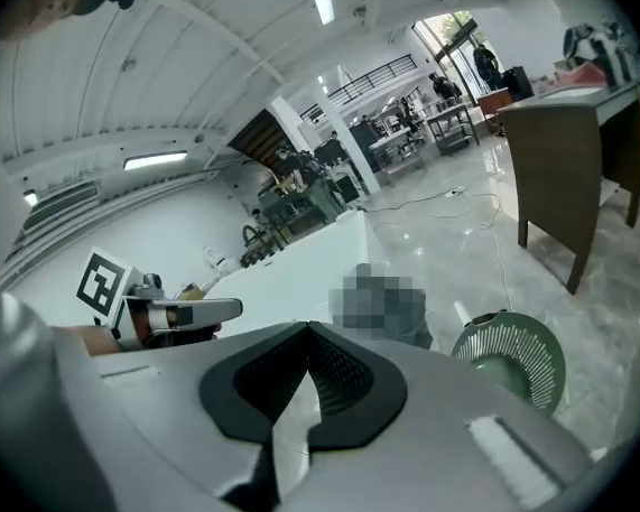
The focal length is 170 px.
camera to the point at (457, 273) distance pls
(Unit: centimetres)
84.6 cm
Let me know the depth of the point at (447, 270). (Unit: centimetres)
90.9 cm
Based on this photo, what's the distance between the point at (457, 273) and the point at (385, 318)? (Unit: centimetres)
84.2 cm
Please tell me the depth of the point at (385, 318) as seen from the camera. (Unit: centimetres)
33.3 cm
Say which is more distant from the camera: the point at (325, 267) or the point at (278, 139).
the point at (278, 139)
